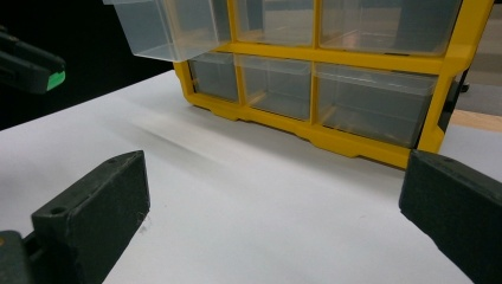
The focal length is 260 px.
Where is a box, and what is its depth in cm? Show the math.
Position in the image: (373, 102)
Edge pixels: (318, 99), (425, 112)
Apparent size = sqrt((425 - 318)**2 + (112 - 99)**2) = 108 px
Physical size ~ 11.0 cm
Depth = focal length * physical size / apparent size = 260 * 11.0 / 108 = 26.5 cm
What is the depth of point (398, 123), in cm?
26.6
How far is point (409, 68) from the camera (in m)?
0.226
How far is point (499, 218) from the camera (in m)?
0.061
